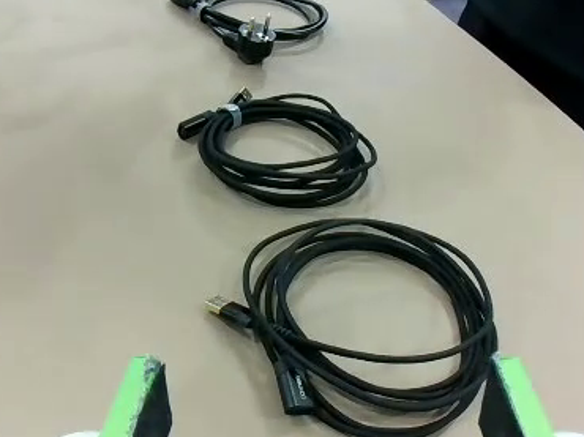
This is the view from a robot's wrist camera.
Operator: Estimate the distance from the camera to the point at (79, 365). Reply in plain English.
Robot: Somewhere near 30.1 centimeters.
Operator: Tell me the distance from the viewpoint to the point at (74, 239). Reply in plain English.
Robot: The camera is 36.7 centimeters from the point at (74, 239).
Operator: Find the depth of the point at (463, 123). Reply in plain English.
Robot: Estimated at 53.7 centimeters.
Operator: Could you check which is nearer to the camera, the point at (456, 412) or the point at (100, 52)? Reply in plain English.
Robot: The point at (456, 412), by the look of it.
